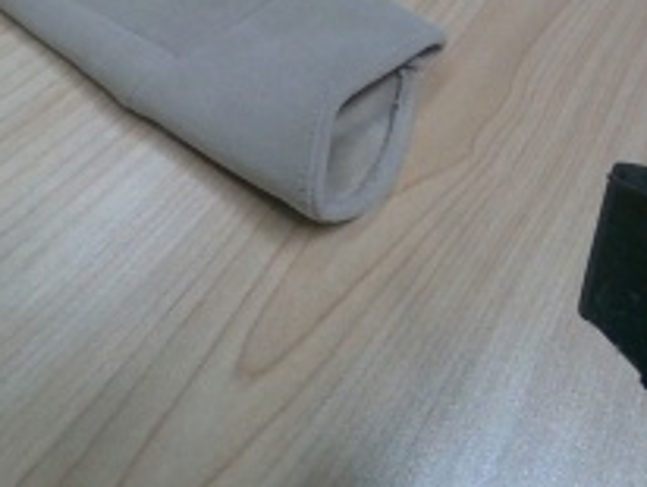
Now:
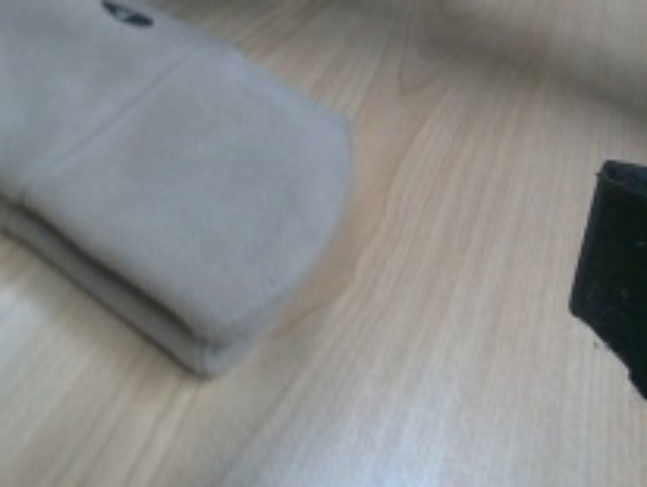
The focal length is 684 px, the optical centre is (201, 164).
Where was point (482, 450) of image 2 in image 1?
hidden
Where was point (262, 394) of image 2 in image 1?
[372, 244]
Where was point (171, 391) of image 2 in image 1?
[286, 235]
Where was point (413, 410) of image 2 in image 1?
[530, 268]
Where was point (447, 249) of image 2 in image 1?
[578, 129]
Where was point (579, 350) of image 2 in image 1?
out of view
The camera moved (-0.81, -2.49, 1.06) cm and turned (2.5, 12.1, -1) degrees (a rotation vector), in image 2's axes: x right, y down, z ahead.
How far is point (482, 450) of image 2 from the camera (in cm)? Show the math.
In image 1: hidden, so can't triangulate
Estimated depth ≈ 15.6 cm
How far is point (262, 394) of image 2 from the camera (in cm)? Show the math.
In image 1: (372, 244)
Lens distortion: small
Corrected for the turn = (372, 244) rotated by (-2.5, -12.1, 1) degrees = (223, 273)
Parallax in y = 273 - 394 = -121 px
Pixels from centre = 273 - 164 = 109 px
Depth = (focal length * move down - pixels from centre * move ahead) / parallax = (684 * (-2.49) - 109 * 1.06) / (-121) = (-1703.16 - 115.54) / (-121) = -1818.7 / (-121) = 15.0 cm
